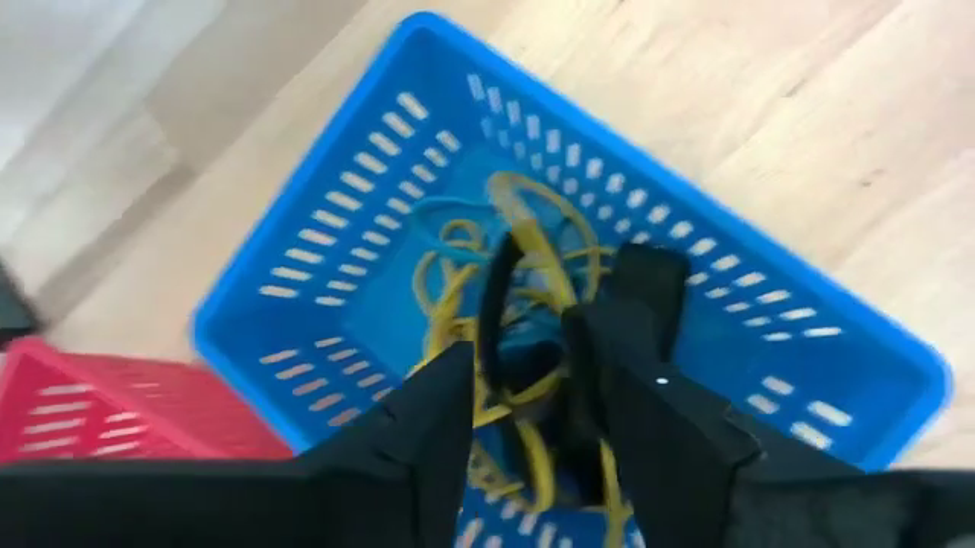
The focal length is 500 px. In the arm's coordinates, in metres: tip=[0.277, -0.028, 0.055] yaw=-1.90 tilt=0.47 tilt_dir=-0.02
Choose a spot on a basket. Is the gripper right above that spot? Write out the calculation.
Basket: pixel (367, 229)
Spot straight below the gripper: (545, 355)
Gap right in the picture ≈ -0.059 m
Gap up in the picture ≈ 0.042 m
Picture right, in the arm's axes = (cos(yaw), sin(yaw)) = (cos(-1.90), sin(-1.90)) = (-0.323, -0.946)
Picture up, in the arm's axes = (-sin(yaw), cos(yaw)) = (0.946, -0.323)
Move = gap right × picture right + gap up × picture up = -0.059 × (-0.323, -0.946) + 0.042 × (0.946, -0.323) = (0.059, 0.042) m
Goal = tip + move = (0.277, -0.028) + (0.059, 0.042) = (0.336, 0.014) m
Length of the move = √(0.059² + 0.042²) = 0.072 m
Lined up (within 0.02 m)? 0.072 ≥ 0.02, so no
